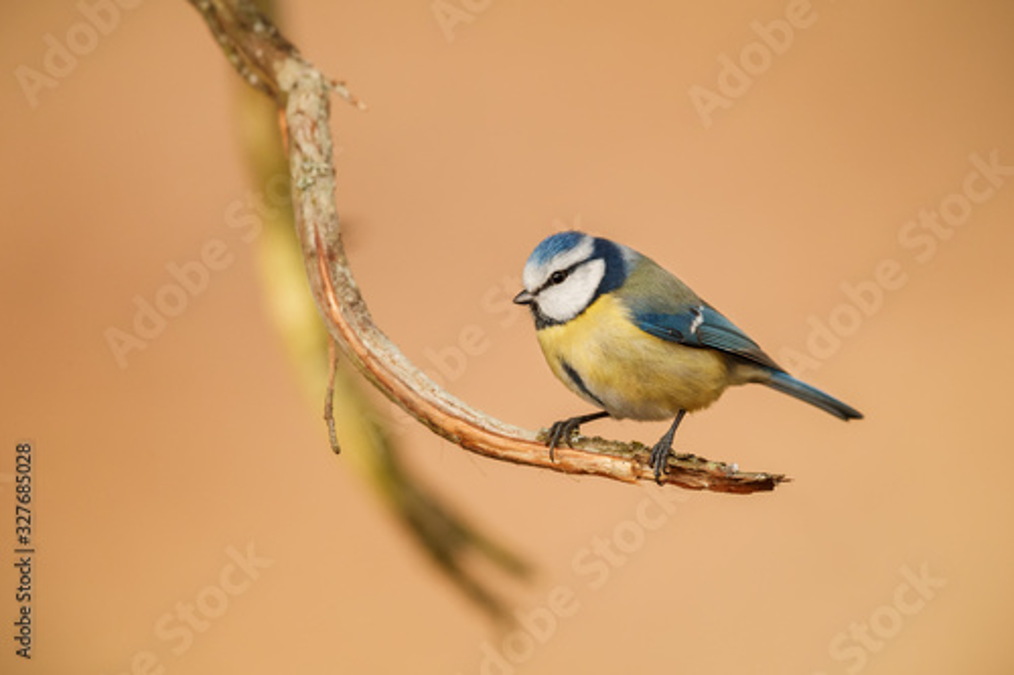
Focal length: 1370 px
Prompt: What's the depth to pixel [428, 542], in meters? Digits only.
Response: 0.41

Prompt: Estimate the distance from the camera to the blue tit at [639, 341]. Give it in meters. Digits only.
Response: 0.39

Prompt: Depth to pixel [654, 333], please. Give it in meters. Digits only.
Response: 0.40

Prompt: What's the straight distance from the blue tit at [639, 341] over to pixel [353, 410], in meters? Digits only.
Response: 0.09

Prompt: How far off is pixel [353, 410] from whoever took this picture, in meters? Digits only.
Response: 0.40

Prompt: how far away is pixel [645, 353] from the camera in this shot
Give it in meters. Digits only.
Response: 0.39

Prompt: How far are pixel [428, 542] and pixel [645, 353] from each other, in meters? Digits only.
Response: 0.09

